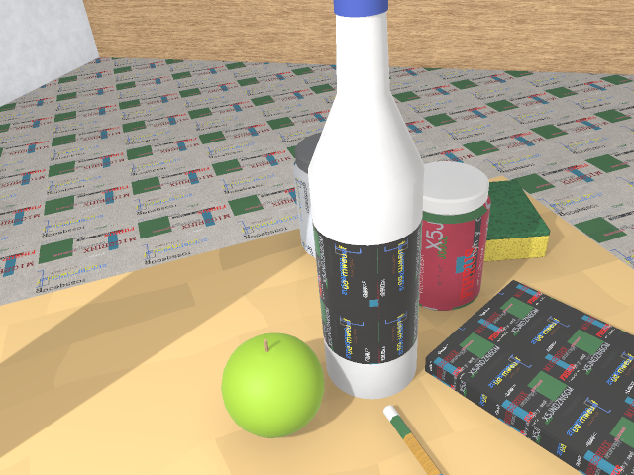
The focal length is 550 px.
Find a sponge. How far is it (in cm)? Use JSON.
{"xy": [513, 225], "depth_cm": 56.1}
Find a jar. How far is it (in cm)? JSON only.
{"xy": [453, 235], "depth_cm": 45.8}
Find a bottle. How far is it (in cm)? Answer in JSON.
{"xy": [367, 216], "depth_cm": 34.0}
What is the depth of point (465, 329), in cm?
47.0
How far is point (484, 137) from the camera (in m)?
2.314
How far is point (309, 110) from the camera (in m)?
2.699
